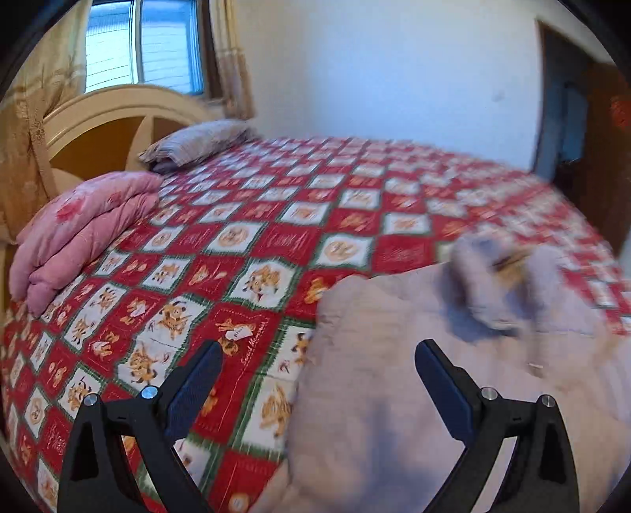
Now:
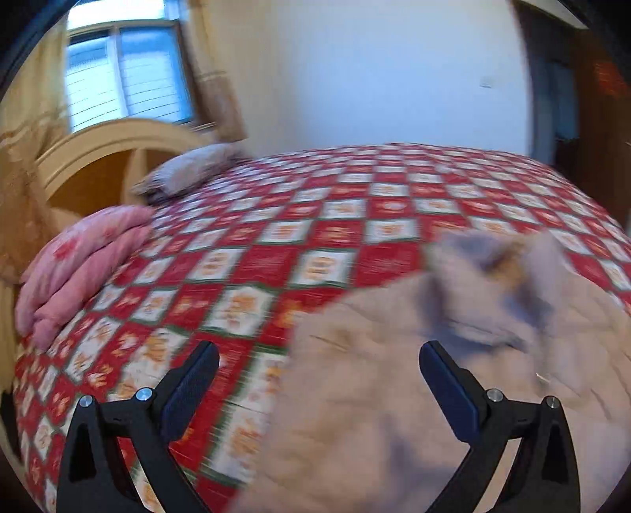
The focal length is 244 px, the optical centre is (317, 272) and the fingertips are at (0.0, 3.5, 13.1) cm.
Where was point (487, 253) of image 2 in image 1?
[496, 254]
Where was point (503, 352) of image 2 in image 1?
[504, 338]
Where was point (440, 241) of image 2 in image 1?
[451, 239]
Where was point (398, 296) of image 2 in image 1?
[419, 283]
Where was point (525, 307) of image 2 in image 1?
[523, 305]
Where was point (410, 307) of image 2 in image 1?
[429, 294]
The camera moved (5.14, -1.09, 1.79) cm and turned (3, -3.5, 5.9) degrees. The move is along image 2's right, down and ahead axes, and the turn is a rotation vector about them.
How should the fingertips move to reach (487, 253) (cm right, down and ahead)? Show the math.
In image 1: (496, 254)
Lens distortion: too large to triangulate
Depth ≈ 22.9 cm
Right of the camera ≈ 19.3 cm
Down from the camera ≈ -2.1 cm
Offset = (right, down, depth) - fingertips = (19.3, -2.1, 22.9) - (0.0, 3.5, 13.1) = (19.3, -5.6, 9.8) cm
Between the fingers? no
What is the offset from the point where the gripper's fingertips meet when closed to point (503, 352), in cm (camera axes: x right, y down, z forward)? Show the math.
In image 1: (504, 338)
Lens distortion: too large to triangulate
Depth ≈ 16.6 cm
Right of the camera ≈ 16.9 cm
Down from the camera ≈ 7.3 cm
Offset = (right, down, depth) - fingertips = (16.9, 7.3, 16.6) - (0.0, 3.5, 13.1) = (16.9, 3.8, 3.5) cm
Between the fingers? no
